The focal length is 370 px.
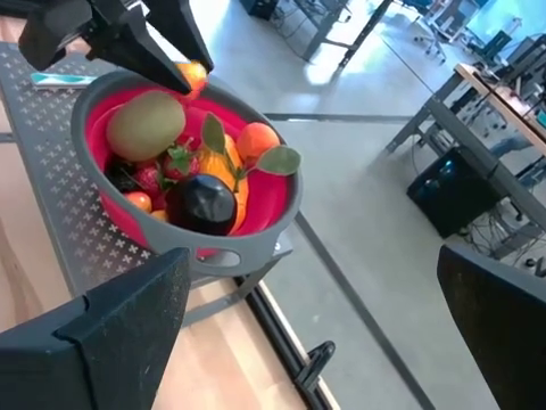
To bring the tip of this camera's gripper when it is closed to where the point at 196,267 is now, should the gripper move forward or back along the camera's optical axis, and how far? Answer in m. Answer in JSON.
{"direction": "forward", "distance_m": 0.137}

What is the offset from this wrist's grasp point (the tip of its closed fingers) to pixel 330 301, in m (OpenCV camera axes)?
(0.255, 0.432, 1.625)

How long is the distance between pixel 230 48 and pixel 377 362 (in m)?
2.39

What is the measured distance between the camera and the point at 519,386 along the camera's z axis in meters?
0.07

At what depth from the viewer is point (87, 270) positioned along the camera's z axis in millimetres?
292

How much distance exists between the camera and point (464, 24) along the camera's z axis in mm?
4775

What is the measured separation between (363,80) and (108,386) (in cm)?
403.9

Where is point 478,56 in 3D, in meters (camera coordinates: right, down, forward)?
(2.726, -1.971, 4.764)

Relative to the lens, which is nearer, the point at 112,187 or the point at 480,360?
the point at 480,360

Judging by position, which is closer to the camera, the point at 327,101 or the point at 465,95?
the point at 465,95

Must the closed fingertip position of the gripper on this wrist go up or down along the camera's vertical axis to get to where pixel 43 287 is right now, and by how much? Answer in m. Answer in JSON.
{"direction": "down", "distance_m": 0.068}

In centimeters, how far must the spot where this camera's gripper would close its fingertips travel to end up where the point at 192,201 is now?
19.7

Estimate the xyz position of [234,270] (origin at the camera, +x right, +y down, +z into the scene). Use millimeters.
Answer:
(-26, 45, 258)

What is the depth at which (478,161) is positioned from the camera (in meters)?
2.35

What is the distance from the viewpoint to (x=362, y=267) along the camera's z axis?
1.99 meters

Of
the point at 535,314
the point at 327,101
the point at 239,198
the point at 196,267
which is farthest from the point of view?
the point at 327,101

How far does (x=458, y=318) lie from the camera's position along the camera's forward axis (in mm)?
96

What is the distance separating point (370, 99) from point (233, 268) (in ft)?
11.78

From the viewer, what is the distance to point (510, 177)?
7.434ft

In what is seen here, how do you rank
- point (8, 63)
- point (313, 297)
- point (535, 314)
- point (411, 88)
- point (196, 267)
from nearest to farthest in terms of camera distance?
point (535, 314)
point (196, 267)
point (8, 63)
point (313, 297)
point (411, 88)

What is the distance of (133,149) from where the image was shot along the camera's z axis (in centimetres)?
31.8

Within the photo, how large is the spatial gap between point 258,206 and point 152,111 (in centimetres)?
12.6

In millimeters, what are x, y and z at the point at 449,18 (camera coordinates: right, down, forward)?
(2441, -2567, 4965)

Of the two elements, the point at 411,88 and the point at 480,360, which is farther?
the point at 411,88

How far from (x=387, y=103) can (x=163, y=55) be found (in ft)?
12.27

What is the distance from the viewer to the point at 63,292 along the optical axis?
40.4 centimetres

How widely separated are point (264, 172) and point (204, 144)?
63 mm
